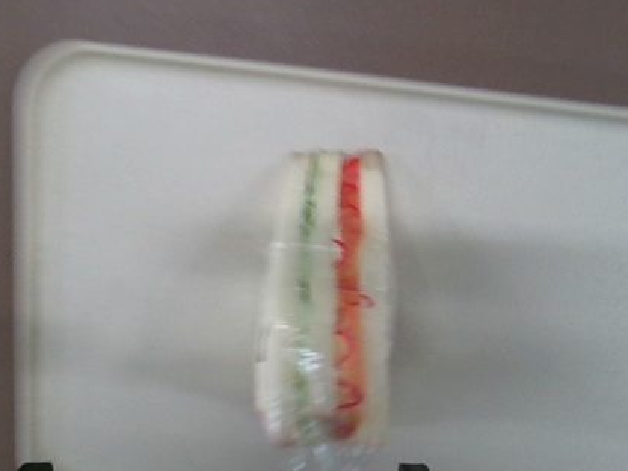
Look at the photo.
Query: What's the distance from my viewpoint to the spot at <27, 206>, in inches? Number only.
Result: 12.0
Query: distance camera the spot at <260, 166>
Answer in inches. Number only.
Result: 11.9
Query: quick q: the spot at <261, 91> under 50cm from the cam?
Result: Yes
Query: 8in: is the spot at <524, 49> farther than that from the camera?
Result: Yes
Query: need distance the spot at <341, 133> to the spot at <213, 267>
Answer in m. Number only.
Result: 0.097
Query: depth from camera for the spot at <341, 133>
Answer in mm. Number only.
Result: 300
